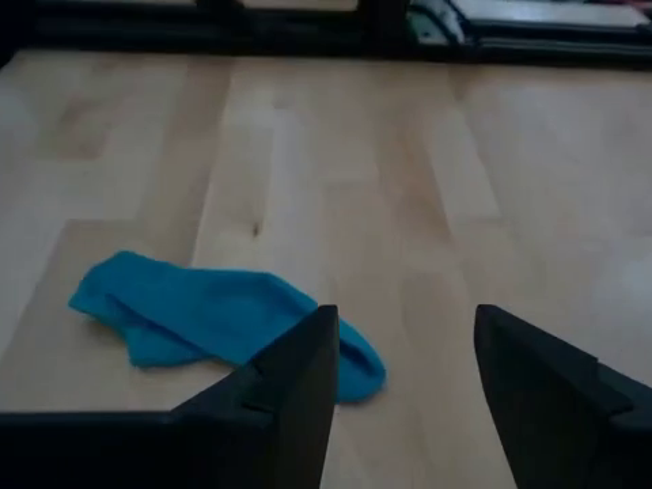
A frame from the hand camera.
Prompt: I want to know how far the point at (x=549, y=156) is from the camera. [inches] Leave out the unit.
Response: 15.4

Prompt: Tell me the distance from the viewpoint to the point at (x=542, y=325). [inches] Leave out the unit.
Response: 10.9

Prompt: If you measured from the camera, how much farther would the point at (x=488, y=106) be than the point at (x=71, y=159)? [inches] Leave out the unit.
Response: 3.1

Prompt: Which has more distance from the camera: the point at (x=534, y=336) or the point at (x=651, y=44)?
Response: point at (x=651, y=44)

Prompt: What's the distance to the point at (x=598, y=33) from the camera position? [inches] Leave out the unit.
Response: 19.6

